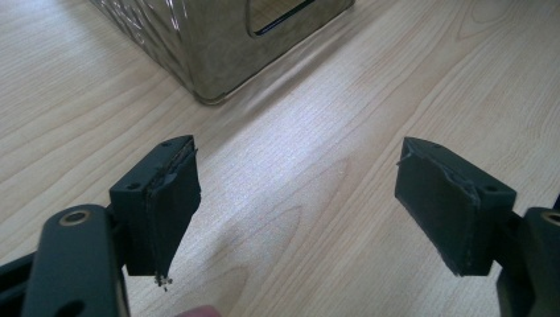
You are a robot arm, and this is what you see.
**Checking: how far is the surface at (321, 283) from my camera right now?
a) 9.6 in
b) 2.8 in
c) 5.2 in
d) 17.8 in**
c

**Give me the range from the camera to the surface at (143, 230).
a) 2.9 in
b) 4.7 in
c) 7.7 in
d) 12.7 in**
a

**Which would the camera see as farther away: the surface at (213, 61) or the surface at (480, 119)?
a) the surface at (480, 119)
b) the surface at (213, 61)**
a

